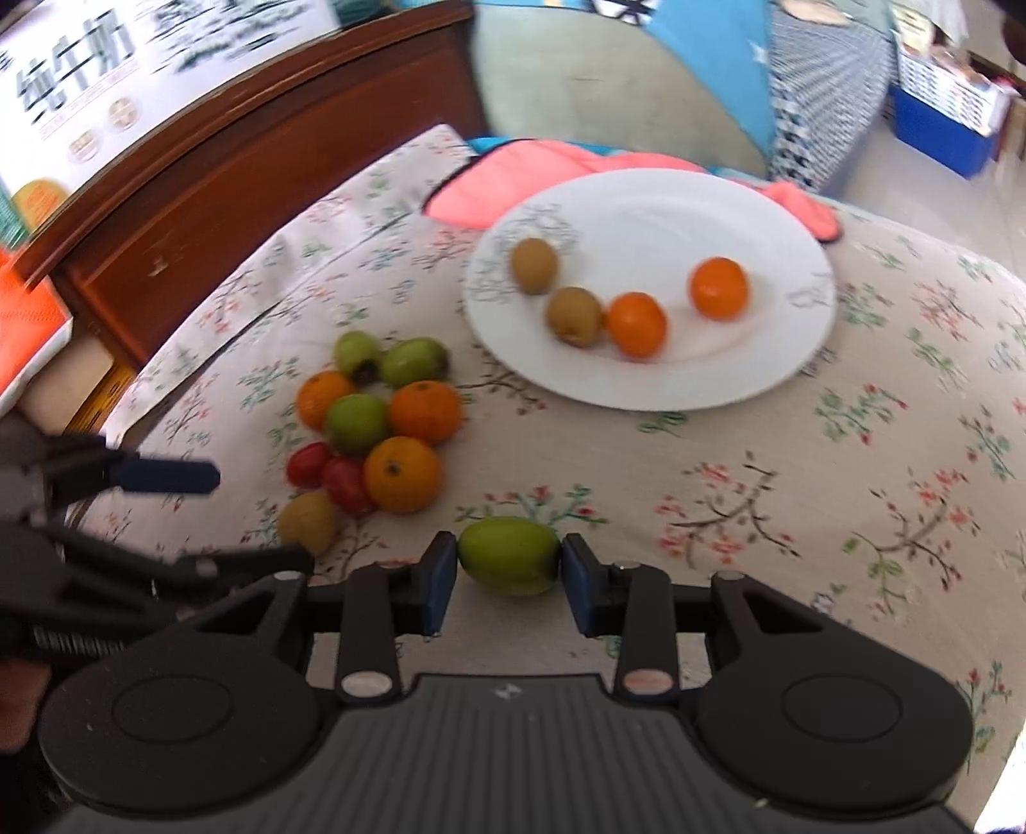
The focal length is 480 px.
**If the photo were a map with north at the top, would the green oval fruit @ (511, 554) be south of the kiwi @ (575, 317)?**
yes

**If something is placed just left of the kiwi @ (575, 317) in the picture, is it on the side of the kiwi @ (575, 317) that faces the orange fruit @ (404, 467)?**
yes

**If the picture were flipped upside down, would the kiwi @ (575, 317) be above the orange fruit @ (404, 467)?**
no

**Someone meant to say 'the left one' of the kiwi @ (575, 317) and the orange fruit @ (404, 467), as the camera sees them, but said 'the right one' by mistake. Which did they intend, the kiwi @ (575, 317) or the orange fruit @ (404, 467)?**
the orange fruit

